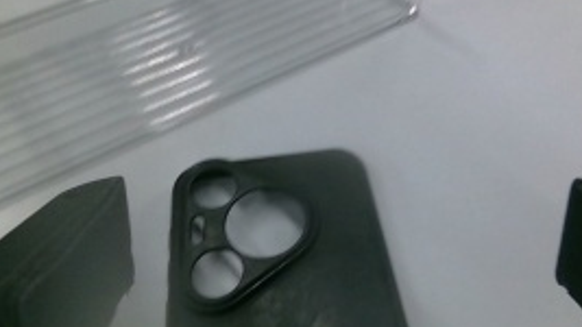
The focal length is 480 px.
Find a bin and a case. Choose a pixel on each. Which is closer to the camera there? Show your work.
Bin: at (134, 57), depth ~ 25.4 cm
Case: at (291, 297), depth ~ 15.5 cm
Depths: 15.5 < 25.4
Answer: case
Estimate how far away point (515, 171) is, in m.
0.197
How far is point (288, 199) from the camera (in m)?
0.186
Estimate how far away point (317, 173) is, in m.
0.185
